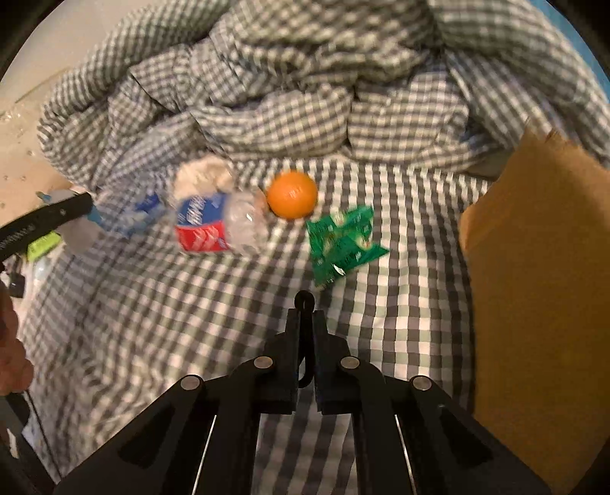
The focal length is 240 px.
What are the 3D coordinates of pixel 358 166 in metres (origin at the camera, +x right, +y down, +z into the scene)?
(0.071, -0.117, 0.290)

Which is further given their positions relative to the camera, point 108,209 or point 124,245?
point 108,209

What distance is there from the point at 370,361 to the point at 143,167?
1.557 feet

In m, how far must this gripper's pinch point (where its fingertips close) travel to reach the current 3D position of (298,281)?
0.076

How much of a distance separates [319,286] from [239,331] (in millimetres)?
75

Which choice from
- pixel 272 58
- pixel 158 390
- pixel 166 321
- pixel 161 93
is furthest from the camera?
pixel 161 93

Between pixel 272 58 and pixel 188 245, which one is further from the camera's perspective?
pixel 272 58

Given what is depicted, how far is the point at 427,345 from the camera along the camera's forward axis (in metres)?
0.150

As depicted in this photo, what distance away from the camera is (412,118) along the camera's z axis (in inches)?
9.69

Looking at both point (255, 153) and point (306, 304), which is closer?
point (306, 304)

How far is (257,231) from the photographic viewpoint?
203mm

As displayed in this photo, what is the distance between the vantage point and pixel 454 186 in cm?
25.3

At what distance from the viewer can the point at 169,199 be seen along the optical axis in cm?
30.8

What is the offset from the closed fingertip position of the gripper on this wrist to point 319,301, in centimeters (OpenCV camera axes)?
(1.1, 0.1, 6.0)

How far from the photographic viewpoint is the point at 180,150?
34.3 centimetres

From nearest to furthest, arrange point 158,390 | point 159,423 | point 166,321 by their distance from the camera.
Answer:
1. point 159,423
2. point 158,390
3. point 166,321

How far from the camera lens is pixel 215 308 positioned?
0.623 ft

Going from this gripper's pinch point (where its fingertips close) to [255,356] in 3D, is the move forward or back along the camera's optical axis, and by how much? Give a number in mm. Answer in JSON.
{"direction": "forward", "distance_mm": 33}

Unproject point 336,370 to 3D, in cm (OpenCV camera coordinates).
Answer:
(1.1, 4.0, 7.4)

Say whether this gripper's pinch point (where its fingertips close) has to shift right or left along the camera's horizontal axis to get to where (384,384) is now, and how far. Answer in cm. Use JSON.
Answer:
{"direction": "right", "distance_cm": 2.4}

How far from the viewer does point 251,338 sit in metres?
0.172

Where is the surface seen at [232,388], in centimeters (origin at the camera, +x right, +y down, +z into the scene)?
(-2.2, 4.1, 6.2)

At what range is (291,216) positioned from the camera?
24.7 centimetres

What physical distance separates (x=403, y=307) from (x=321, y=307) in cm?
6.7

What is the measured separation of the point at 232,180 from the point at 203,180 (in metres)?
0.036

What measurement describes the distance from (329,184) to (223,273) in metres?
0.161

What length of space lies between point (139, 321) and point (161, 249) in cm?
9.5
